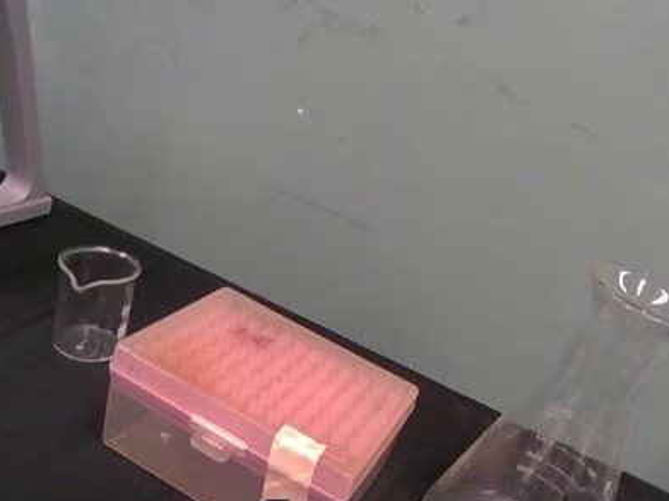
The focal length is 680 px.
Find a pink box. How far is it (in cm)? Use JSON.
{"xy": [262, 402], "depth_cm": 28.4}
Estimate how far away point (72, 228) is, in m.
0.46
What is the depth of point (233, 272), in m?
0.78
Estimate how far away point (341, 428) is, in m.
0.29
